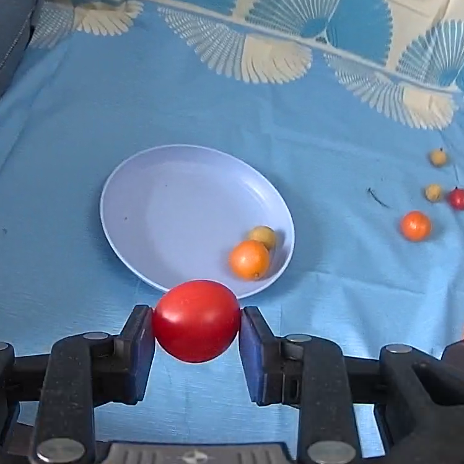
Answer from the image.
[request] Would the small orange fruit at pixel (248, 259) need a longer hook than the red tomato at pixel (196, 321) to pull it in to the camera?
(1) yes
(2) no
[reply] (1)
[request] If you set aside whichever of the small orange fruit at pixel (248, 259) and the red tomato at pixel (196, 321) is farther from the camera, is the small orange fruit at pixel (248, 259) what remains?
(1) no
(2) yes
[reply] (1)
